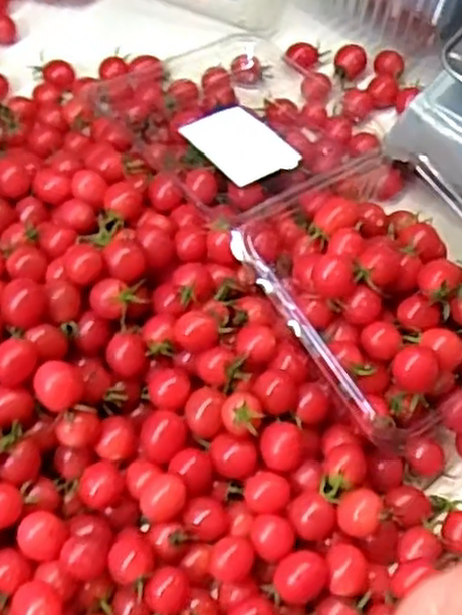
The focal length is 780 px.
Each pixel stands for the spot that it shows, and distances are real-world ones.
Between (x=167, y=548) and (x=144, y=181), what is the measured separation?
0.898ft

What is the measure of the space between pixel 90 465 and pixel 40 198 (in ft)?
0.701

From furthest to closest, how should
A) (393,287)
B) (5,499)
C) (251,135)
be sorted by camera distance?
(251,135) → (393,287) → (5,499)

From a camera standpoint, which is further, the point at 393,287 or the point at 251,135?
the point at 251,135

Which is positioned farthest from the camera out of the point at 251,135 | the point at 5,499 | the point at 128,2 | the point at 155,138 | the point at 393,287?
the point at 128,2

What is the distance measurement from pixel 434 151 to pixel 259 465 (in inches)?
10.61

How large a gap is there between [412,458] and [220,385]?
13.7 centimetres

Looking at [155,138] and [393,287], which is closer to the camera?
[393,287]

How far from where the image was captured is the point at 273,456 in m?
0.503

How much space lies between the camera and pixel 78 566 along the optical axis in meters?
0.460

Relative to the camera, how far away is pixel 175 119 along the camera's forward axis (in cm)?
64.7

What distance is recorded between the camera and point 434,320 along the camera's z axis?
50.6 cm

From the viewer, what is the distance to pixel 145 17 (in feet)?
2.505

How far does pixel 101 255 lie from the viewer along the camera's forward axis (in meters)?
0.514

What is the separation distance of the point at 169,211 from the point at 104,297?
0.113 metres

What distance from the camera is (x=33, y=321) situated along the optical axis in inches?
19.70

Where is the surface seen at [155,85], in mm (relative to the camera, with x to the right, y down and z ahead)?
(-66, -194, 680)

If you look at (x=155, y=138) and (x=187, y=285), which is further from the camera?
(x=155, y=138)

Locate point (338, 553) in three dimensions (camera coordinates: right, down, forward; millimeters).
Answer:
(66, 149, 474)

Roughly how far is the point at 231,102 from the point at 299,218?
135 millimetres

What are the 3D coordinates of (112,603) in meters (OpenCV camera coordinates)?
(-0.071, 0.180, 0.481)

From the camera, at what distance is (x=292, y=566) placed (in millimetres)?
463

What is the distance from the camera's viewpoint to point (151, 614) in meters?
0.471
